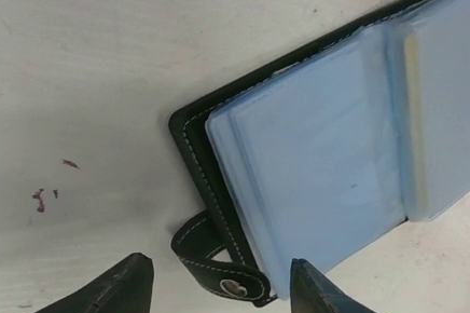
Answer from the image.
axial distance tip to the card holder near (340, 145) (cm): 5.3
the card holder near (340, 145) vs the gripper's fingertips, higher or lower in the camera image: higher
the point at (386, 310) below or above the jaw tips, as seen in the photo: below
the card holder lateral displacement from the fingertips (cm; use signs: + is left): -4.5
